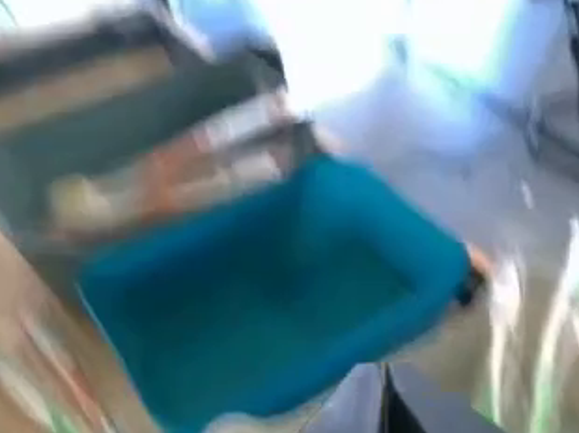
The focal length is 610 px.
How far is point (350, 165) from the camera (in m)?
0.382
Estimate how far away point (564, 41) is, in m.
2.359
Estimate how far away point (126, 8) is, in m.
0.657
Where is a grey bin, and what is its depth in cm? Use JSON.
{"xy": [94, 137], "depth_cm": 43.2}
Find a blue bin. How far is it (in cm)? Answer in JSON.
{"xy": [290, 282], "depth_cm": 39.9}
